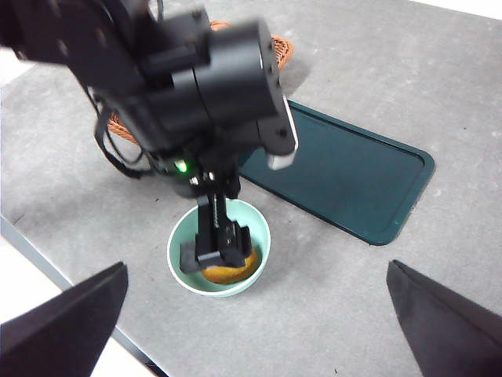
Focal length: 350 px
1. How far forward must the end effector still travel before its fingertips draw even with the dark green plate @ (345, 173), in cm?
Approximately 36 cm
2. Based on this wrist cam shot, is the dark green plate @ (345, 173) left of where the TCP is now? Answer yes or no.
No
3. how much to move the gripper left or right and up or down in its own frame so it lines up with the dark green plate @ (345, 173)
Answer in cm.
Right 12 cm and down 9 cm
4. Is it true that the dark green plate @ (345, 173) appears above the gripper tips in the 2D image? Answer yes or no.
Yes
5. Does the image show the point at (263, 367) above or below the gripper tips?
Below
